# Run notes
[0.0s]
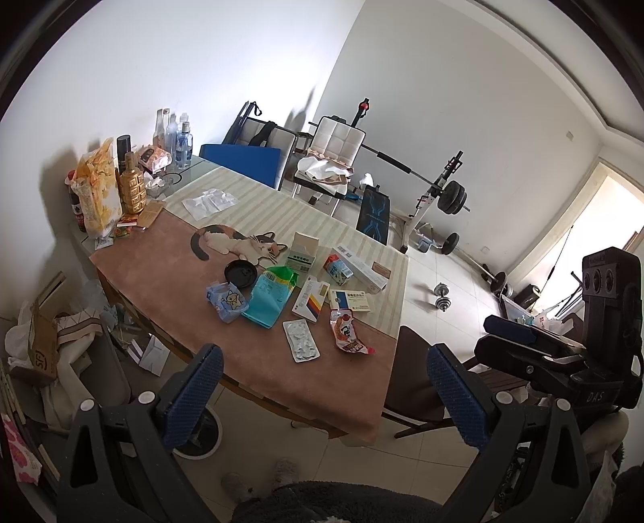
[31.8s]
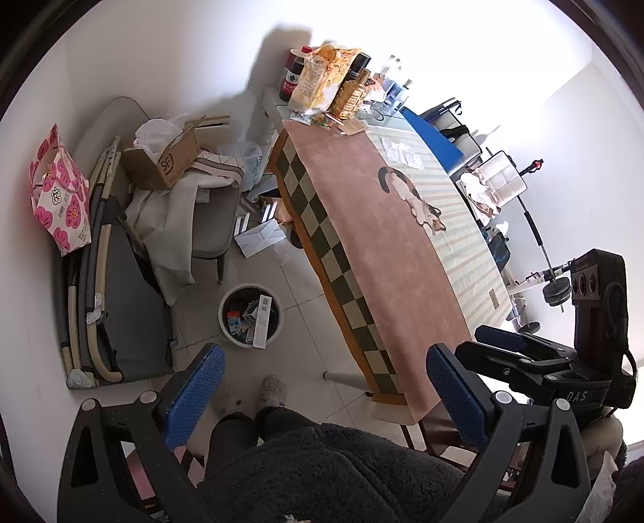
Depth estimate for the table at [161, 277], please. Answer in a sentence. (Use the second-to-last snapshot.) It's roughly 55.4 centimeters from the lens.
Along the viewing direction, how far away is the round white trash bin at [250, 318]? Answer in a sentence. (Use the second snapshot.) The depth is 91.0 centimeters.
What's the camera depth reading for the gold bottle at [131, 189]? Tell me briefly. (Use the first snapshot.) Roughly 56.0 centimeters.
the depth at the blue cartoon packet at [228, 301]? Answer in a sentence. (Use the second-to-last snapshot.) I'd say 56.5 centimeters.
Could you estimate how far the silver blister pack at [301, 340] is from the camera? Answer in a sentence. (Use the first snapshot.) I'd say 59.1 centimeters.
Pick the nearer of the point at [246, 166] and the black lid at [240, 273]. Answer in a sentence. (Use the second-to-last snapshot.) The black lid at [240, 273] is closer to the camera.
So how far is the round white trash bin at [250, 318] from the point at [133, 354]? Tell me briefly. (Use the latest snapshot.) Around 48.1 centimeters.
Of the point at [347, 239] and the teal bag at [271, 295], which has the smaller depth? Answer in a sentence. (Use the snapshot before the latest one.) I'd say the teal bag at [271, 295].
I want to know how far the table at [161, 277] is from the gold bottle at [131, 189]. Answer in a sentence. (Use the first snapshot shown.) The distance is about 31.4 centimeters.
